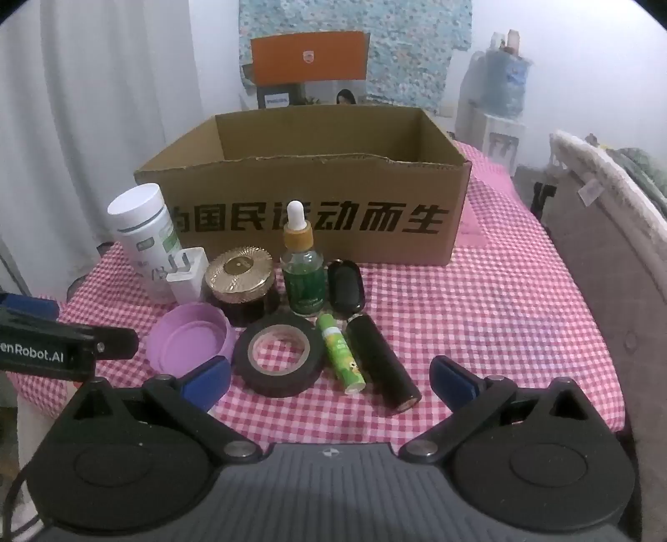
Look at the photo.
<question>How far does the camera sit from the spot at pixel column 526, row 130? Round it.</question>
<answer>The camera is 147 centimeters from the spot at pixel column 526, row 130.</answer>
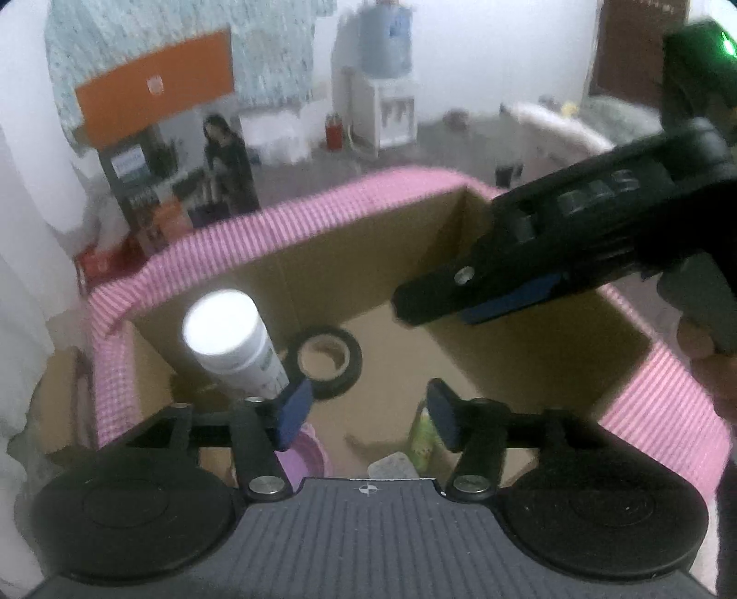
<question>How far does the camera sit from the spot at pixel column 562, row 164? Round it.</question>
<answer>The camera is 59 centimeters from the spot at pixel column 562, row 164.</answer>
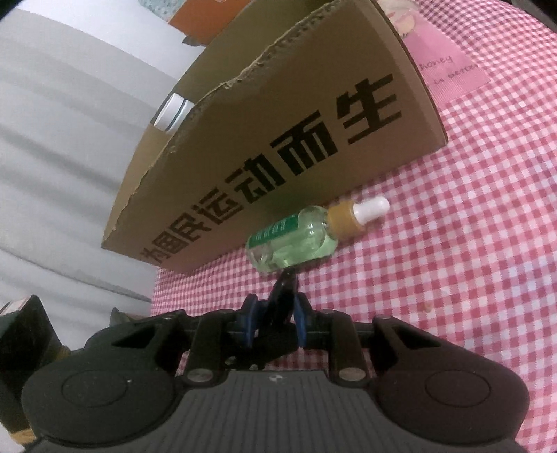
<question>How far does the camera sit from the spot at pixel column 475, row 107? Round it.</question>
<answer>The camera is 11 centimeters from the spot at pixel column 475, row 107.</answer>
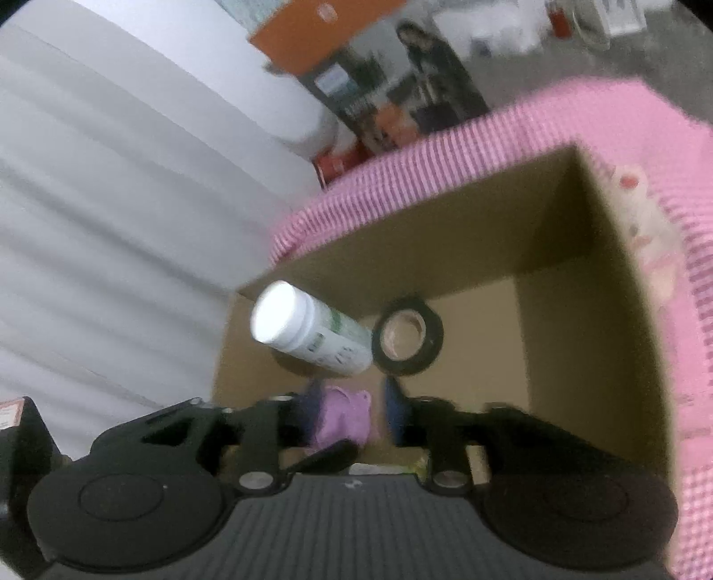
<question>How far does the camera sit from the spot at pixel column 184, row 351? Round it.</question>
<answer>The camera is 106 centimeters from the spot at pixel column 184, row 351.</answer>
